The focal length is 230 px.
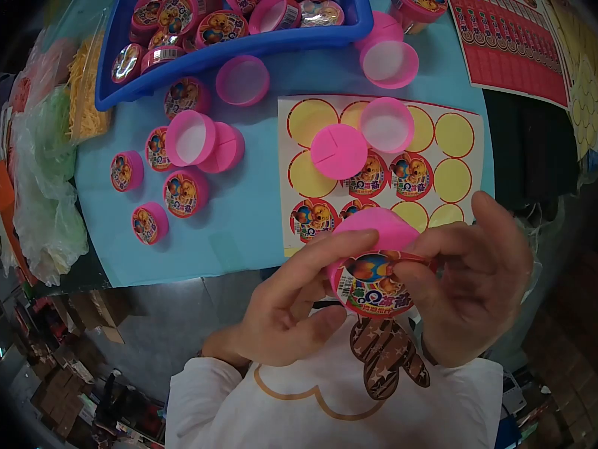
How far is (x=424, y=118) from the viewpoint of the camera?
0.24 metres

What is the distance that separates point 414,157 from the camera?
0.26 meters

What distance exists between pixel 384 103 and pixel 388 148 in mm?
58

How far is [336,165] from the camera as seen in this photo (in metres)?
0.25

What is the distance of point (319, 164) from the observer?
25.1 centimetres

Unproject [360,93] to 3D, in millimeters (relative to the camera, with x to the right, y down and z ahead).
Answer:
(72, -160, 240)

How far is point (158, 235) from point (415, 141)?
388mm

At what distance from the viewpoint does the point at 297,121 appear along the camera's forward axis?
0.824ft

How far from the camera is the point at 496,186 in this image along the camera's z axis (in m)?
0.25

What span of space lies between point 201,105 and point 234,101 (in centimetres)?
5.5

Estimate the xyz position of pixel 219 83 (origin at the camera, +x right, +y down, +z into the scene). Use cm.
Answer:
(-10.1, -17.3, 23.0)

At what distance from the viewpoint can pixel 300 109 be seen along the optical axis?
0.24 metres

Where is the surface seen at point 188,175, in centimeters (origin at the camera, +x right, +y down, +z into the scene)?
(-14.5, -6.4, 27.0)

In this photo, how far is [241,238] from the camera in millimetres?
311

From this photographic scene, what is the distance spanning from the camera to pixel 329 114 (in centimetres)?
25.1

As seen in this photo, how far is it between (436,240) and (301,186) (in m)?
0.21

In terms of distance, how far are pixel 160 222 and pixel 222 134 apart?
16.8 centimetres
